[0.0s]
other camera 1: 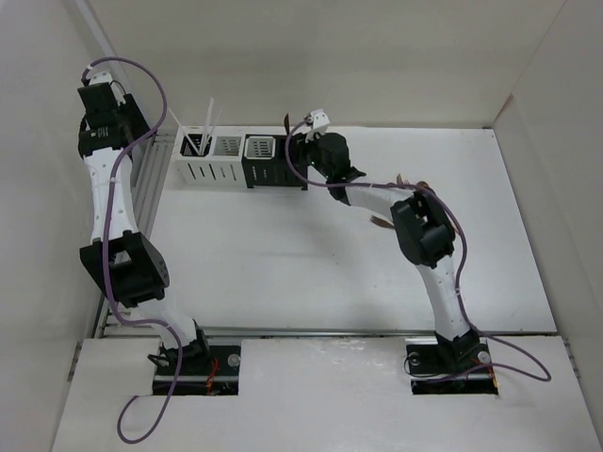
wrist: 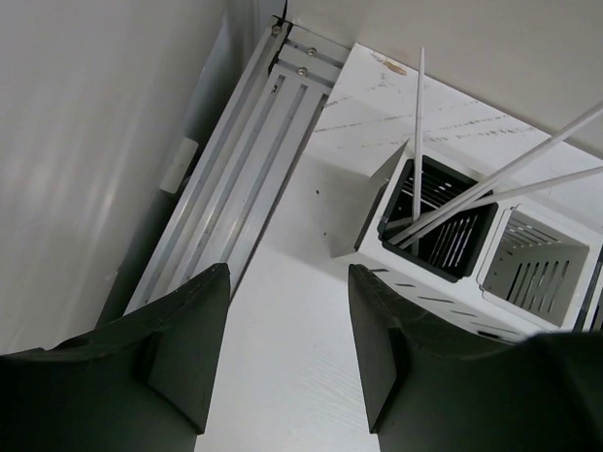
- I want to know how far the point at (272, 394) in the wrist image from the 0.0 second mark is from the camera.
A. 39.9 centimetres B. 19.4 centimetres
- A.
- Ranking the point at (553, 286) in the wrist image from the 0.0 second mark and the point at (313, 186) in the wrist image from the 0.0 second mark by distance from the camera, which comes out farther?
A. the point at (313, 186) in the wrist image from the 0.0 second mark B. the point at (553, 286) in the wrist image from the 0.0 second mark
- A.
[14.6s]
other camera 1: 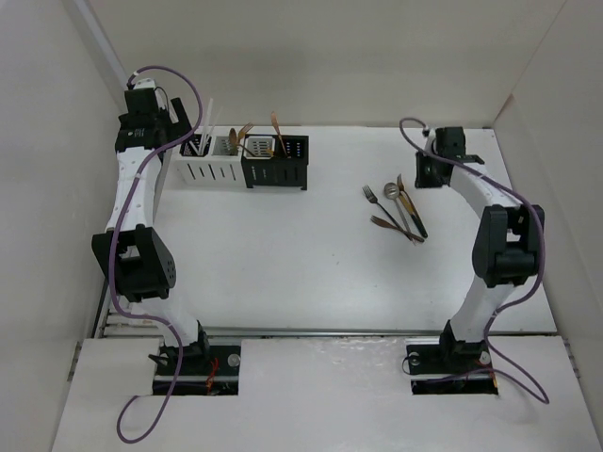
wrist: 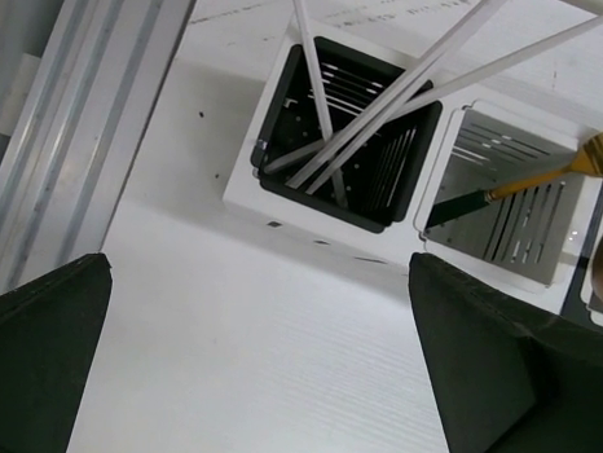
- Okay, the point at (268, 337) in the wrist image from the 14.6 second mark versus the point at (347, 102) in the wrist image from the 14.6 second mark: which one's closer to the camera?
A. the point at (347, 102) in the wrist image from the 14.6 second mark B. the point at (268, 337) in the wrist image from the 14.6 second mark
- A.
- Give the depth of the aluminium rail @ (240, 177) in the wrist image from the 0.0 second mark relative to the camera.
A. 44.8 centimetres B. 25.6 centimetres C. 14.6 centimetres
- A.
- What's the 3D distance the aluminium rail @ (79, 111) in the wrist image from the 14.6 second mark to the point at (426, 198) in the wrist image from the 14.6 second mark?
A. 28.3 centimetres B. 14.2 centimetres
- A.
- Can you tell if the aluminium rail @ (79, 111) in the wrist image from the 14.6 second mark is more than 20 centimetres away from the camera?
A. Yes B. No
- A.
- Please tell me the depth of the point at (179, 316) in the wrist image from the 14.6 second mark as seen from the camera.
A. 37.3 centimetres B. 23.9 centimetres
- A.
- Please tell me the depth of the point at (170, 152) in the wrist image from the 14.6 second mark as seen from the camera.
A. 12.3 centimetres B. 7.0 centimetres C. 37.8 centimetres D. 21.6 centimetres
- C.
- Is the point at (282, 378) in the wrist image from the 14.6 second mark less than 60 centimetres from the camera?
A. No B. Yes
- B.
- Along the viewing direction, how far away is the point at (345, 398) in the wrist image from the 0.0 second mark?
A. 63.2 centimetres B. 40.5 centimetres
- B.
